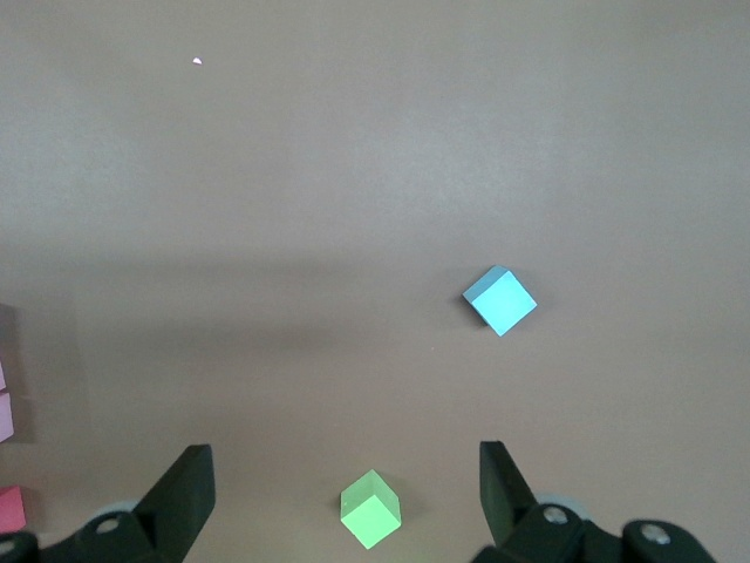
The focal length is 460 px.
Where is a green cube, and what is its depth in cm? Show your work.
Location: (369, 508)
Endpoints: (352, 484), (388, 534)
Span in the image = √((388 - 352)² + (534 - 484)²) = 62 px
Actual span ≈ 8.2 cm
Distance from the camera = focal length · actual span / span in the image = 460 · 8.2 / 62 = 60.8 cm
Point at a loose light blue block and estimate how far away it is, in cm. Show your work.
Location: (502, 299)
Endpoints: (481, 276), (519, 322)
Span in the image = √((519 - 481)² + (322 - 276)²) = 60 px
Actual span ≈ 7.7 cm
Distance from the camera = focal length · actual span / span in the image = 460 · 7.7 / 60 = 59.0 cm
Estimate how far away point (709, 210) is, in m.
0.600
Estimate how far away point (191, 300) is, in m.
0.608
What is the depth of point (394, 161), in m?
0.583
